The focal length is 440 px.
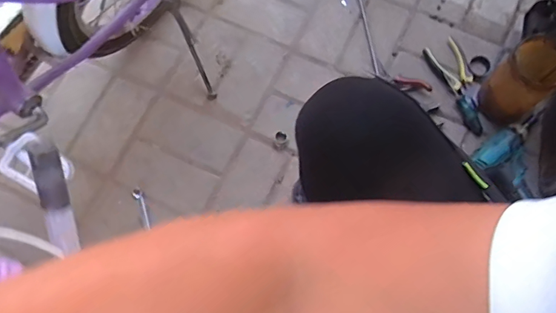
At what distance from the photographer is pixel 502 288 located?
0.177m

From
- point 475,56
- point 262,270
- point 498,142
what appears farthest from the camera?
point 475,56

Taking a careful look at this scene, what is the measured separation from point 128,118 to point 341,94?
1.992 ft

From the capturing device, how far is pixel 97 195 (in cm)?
85.8

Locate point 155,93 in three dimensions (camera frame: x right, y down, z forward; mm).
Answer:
(-248, -128, 928)

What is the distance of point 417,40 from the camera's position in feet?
2.888

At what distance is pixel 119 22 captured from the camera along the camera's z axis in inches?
29.85

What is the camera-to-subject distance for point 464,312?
0.180m

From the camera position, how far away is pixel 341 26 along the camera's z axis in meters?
0.927

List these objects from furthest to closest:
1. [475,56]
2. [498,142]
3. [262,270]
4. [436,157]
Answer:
[475,56] → [498,142] → [436,157] → [262,270]

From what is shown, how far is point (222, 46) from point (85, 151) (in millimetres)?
340

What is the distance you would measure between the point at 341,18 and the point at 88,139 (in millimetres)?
568

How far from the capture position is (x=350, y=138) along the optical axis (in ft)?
1.291

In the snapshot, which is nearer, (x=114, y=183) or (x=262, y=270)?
(x=262, y=270)

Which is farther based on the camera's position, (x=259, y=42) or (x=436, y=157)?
(x=259, y=42)

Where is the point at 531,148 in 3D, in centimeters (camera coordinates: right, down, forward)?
(48.4, -1.7, 80.2)

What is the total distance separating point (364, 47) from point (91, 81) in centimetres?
55.4

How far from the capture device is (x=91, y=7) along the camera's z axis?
79.7 centimetres

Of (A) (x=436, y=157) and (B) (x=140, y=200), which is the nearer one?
(A) (x=436, y=157)

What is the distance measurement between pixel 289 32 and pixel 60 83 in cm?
47.0

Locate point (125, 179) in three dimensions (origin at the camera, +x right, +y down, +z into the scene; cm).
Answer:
(-28.8, 4.5, 85.6)

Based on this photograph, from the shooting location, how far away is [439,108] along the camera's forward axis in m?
0.847
